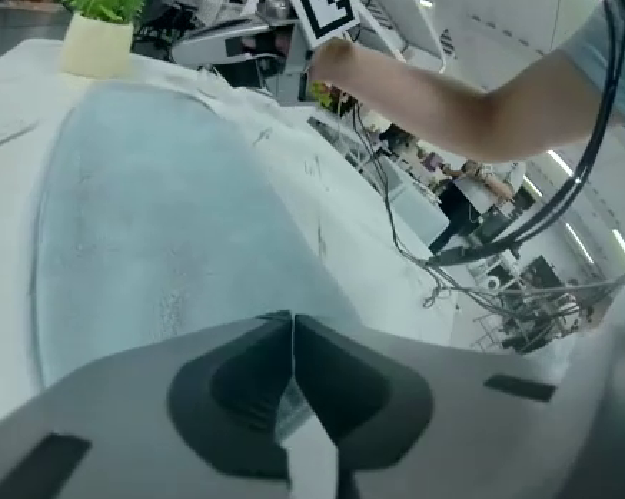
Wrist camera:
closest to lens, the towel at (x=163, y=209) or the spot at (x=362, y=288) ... towel at (x=163, y=209)
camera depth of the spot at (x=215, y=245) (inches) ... 5.4
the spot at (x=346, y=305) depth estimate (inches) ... 7.5
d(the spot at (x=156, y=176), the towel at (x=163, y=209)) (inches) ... 1.4
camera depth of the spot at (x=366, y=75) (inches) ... 8.0
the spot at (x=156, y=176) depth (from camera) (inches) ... 5.3
